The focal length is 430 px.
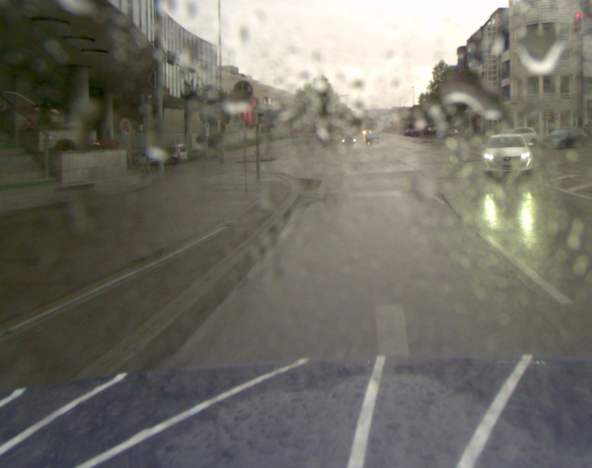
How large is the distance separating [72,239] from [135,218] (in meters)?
1.67

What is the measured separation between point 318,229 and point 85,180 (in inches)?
267

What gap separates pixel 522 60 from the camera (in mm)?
42909

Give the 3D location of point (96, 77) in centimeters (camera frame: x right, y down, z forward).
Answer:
(-1118, -911, 2638)

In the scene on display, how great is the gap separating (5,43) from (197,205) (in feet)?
37.7

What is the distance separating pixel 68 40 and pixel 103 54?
106 inches

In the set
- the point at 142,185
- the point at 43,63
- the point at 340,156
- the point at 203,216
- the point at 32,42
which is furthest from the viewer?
the point at 340,156

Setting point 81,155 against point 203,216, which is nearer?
point 203,216

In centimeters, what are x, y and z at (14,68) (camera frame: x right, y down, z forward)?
(-1106, -681, 1906)

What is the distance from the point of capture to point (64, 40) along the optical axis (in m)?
15.7

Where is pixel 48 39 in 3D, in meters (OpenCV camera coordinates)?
(-8.33, -6.75, 15.79)

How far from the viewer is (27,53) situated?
1877cm

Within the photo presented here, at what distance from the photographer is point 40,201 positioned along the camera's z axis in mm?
10636

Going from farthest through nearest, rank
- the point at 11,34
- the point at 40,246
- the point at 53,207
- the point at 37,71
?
1. the point at 37,71
2. the point at 11,34
3. the point at 53,207
4. the point at 40,246

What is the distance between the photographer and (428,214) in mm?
8364

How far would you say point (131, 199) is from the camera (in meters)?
12.0

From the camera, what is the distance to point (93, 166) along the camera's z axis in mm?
12100

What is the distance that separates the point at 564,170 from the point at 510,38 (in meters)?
42.4

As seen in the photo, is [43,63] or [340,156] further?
[340,156]

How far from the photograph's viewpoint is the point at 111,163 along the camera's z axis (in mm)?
12743

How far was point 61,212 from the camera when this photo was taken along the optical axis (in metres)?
10.6

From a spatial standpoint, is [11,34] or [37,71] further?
[37,71]

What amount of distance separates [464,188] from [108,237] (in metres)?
8.52
